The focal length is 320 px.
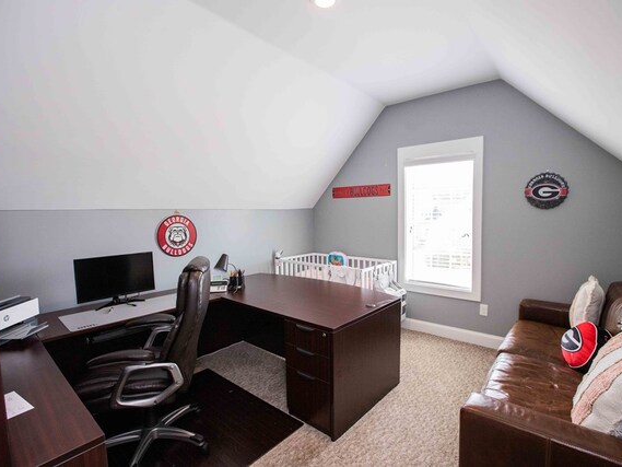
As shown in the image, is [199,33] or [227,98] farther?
[227,98]

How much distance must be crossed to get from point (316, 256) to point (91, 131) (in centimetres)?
312

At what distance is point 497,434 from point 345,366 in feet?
3.03

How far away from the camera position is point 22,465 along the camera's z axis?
38.6 inches

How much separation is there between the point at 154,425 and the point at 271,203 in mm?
2676

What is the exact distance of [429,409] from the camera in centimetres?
233

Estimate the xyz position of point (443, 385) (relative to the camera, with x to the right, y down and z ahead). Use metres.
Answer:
(1.10, 1.26, 2.65)

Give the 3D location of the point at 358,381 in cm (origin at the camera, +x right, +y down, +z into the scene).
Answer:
(32, 101, 219)

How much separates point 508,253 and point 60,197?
399 cm

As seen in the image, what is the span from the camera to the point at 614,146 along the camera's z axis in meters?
2.32

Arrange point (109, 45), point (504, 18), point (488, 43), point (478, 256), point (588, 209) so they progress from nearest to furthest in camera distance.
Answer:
point (504, 18), point (109, 45), point (488, 43), point (588, 209), point (478, 256)

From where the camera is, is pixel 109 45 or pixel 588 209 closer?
pixel 109 45

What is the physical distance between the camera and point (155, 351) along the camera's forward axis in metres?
2.13

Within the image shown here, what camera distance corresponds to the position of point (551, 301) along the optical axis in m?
2.98

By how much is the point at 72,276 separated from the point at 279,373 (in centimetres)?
191

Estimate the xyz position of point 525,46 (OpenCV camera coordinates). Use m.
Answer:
(1.20, -1.05, 1.78)

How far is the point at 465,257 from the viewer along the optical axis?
11.6ft

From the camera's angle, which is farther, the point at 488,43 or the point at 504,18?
the point at 488,43

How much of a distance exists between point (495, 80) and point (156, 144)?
321 centimetres

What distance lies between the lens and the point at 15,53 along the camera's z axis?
1.73 m

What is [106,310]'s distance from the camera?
2.60 metres

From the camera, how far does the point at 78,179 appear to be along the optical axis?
8.20 ft

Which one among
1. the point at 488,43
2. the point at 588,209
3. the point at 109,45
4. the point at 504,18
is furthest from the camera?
the point at 588,209
